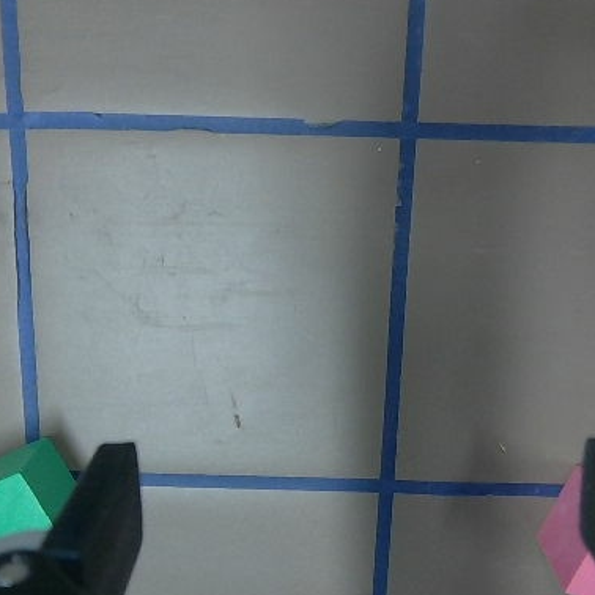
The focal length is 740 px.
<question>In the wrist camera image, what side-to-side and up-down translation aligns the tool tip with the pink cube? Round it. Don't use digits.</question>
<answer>right: fifteen centimetres, then down: twenty centimetres</answer>
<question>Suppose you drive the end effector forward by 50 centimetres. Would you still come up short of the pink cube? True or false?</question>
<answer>false</answer>
